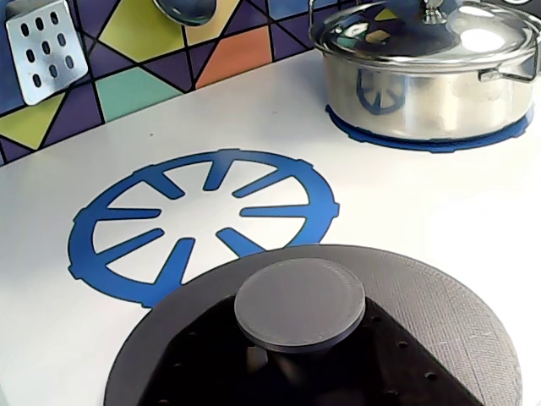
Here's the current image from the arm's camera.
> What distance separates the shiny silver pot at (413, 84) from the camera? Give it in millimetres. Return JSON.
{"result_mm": 208}
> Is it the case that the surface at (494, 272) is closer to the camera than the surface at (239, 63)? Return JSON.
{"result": true}
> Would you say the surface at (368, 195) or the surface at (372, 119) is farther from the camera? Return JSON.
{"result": "surface at (372, 119)"}
